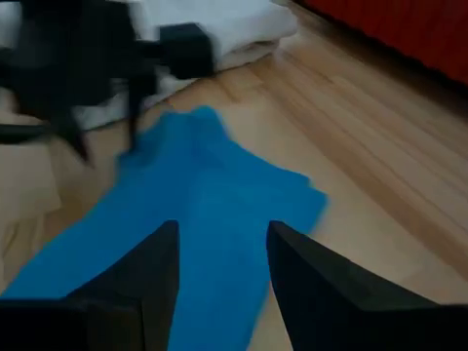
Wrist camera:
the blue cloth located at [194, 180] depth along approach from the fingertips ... 160 millimetres.
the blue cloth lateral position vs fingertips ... 10 millimetres left.
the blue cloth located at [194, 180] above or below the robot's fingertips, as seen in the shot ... Above.
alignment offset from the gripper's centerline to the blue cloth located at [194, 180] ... 10 millimetres left; 44 millimetres down.
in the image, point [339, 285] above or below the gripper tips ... Below.
